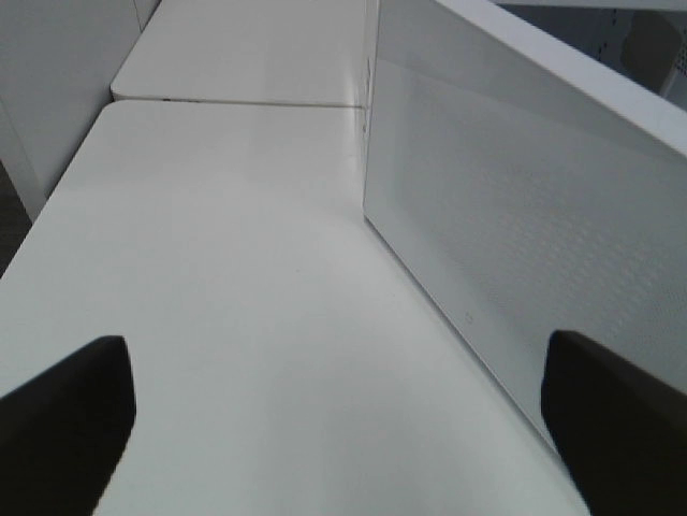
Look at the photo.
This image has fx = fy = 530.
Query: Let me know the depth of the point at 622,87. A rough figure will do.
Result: ~27 centimetres
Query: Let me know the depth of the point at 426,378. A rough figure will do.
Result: ~42 centimetres
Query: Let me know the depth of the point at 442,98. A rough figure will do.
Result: ~38 centimetres
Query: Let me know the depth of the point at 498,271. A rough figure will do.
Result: ~38 centimetres
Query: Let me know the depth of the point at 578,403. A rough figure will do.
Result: ~11 centimetres
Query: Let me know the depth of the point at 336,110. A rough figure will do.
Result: ~69 centimetres
